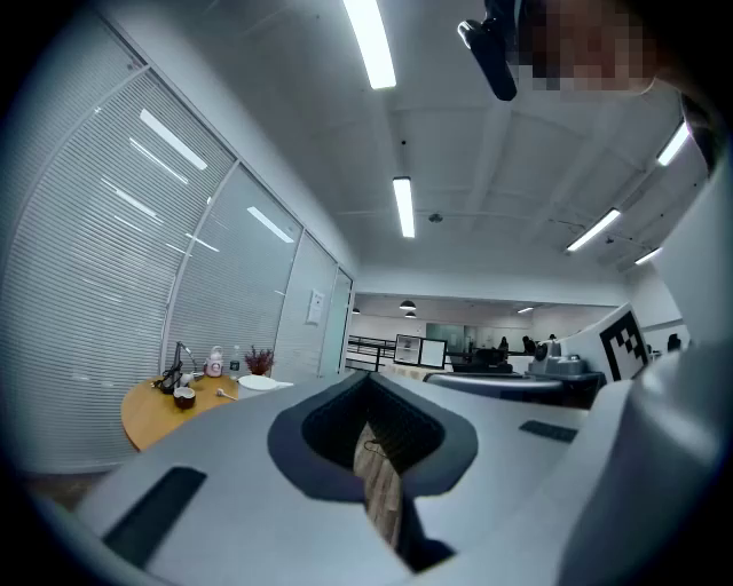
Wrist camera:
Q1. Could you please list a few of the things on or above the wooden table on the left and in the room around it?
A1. Wooden table, bottle, dried flowers, ceiling lights, glass partition

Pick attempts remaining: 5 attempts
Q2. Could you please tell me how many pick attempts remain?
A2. There are 5 pick attempts remaining.

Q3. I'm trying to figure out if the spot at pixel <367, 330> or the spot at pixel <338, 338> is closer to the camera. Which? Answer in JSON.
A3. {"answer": "spot at pixel <338, 338>"}

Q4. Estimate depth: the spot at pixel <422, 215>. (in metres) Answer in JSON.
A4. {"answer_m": 3.23}

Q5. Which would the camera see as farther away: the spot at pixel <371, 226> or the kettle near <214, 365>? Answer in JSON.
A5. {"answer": "spot at pixel <371, 226>"}

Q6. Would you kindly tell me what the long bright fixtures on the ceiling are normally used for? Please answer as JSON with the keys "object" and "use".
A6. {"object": "ceiling lights", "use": "lighting the room"}

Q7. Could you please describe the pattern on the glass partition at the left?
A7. The glass partition has fine horizontal stripes across it.

